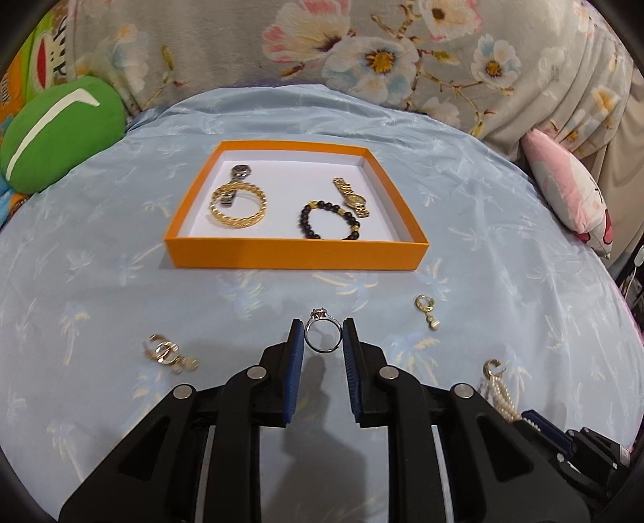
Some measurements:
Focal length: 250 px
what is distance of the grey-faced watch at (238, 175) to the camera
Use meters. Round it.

0.27 meters

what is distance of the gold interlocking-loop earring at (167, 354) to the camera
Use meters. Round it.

0.12 meters

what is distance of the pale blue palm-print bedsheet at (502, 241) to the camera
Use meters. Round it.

0.27 meters

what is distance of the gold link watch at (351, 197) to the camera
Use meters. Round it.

0.26 meters

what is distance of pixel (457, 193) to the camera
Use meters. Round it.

0.33 meters

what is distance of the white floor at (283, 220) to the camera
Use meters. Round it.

0.23 meters

